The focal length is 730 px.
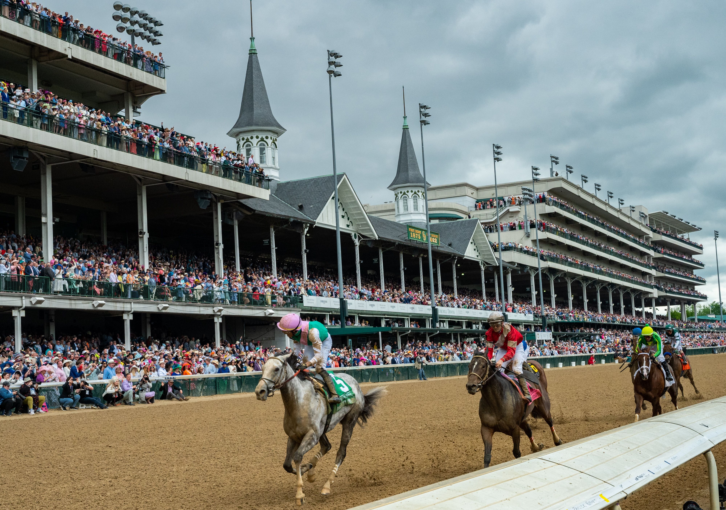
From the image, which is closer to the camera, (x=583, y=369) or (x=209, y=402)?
(x=209, y=402)

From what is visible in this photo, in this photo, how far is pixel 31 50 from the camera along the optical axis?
26.5m

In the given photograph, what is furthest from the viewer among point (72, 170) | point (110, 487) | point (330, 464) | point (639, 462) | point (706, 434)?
point (72, 170)

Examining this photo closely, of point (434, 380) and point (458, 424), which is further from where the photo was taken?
point (434, 380)

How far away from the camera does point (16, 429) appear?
13922mm

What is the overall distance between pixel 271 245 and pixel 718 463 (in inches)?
1083

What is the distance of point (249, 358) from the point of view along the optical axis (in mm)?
26266

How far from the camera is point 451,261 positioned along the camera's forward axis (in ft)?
172

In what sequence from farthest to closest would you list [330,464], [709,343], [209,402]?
[709,343], [209,402], [330,464]

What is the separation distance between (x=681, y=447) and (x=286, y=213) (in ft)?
104

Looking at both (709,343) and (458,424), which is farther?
(709,343)

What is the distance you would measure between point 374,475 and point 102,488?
10.1 ft

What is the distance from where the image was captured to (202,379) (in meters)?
22.0

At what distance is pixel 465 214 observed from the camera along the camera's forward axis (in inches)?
3110

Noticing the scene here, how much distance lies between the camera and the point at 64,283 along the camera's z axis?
910 inches

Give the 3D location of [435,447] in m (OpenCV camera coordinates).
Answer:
(1.06, 2.82, 10.73)

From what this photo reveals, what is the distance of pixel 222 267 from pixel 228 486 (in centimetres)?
2398

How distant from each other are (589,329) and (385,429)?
195ft

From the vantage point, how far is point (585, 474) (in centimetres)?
415

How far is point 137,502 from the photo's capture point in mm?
7492

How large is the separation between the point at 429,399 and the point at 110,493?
1310 cm

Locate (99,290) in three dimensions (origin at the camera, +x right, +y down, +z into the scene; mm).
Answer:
(-8695, 1162, 24219)

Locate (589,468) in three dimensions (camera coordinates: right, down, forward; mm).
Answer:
(1307, 1234, 4234)
